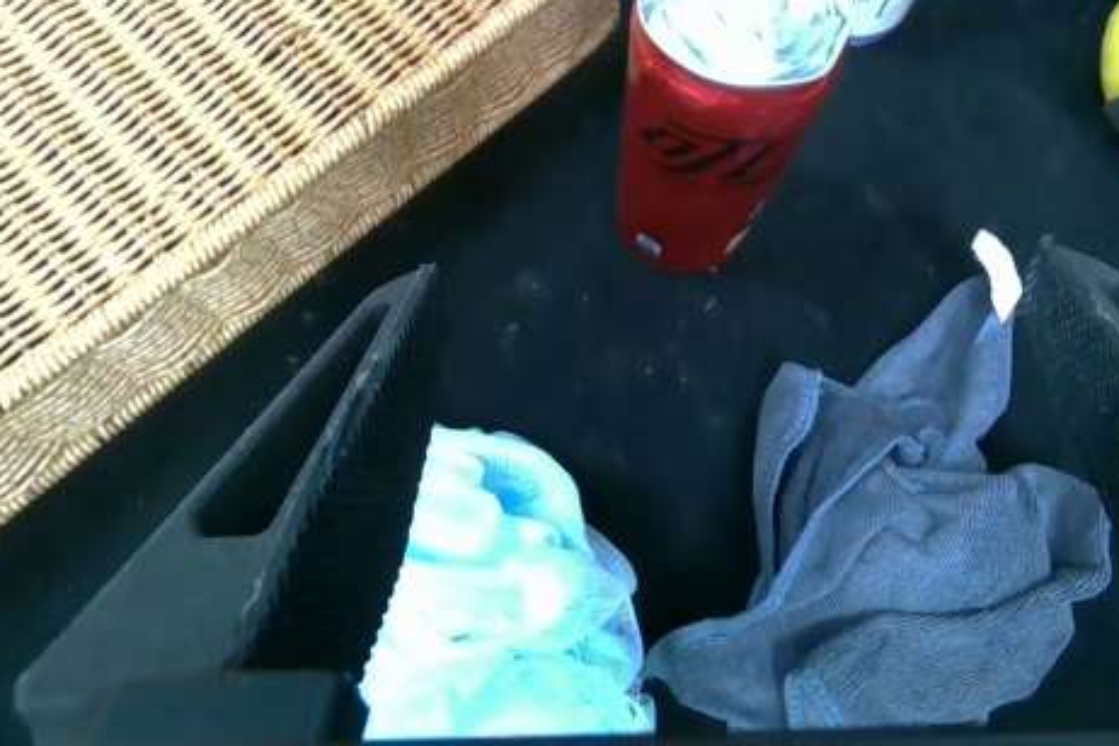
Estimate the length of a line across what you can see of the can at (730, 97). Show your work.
True size ≈ 5.0 cm
Edge pixels: (629, 60), (806, 125)
Size in pixels = sqrt((806 - 629)^2 + (125 - 60)^2) = 189 px
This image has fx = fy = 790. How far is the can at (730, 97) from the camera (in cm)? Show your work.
Depth = focal length * true size / size in pixels = 790 * 5.0 / 189 = 20.9 cm
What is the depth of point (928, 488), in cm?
27.0
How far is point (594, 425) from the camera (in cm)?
30.4
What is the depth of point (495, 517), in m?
0.206
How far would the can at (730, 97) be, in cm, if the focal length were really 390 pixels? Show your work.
Depth = focal length * true size / size in pixels = 390 * 5.0 / 189 = 10.3 cm
